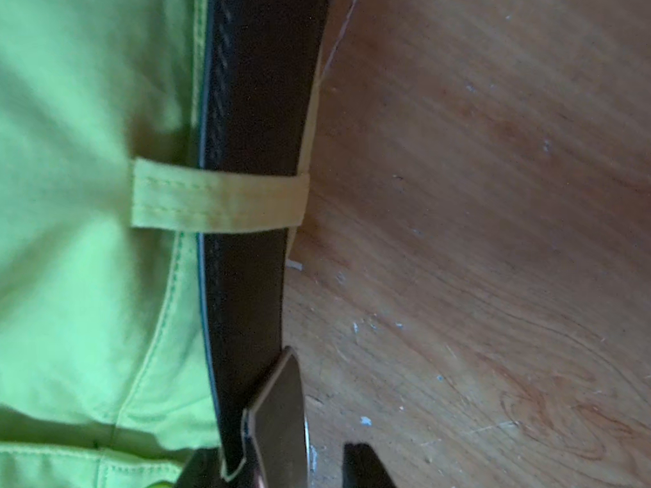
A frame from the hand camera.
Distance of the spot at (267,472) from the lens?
8.7 centimetres.

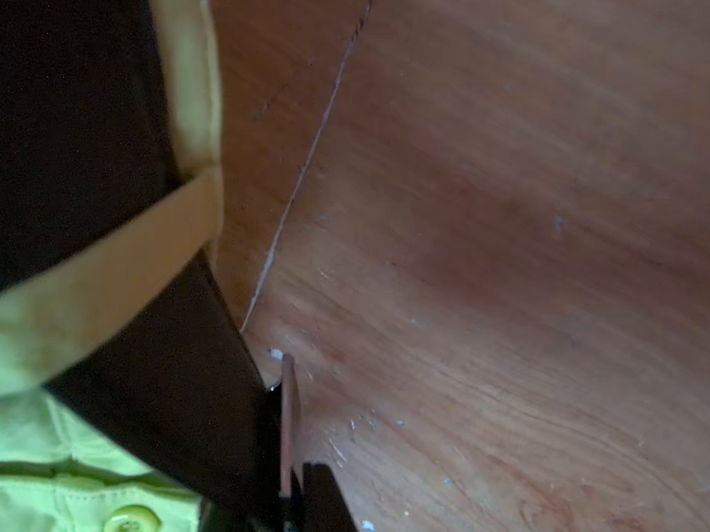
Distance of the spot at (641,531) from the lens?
16.9 centimetres.

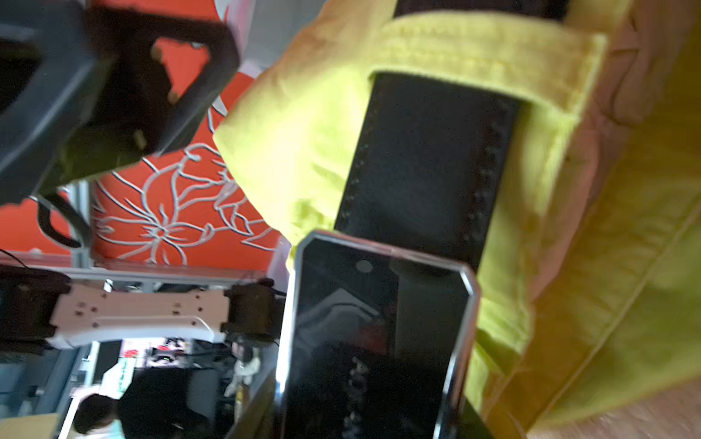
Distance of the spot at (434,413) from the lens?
6.2 centimetres.

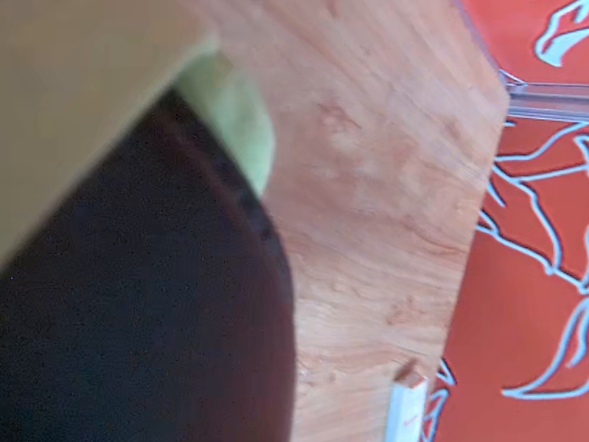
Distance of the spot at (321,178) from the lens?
36.1 centimetres.

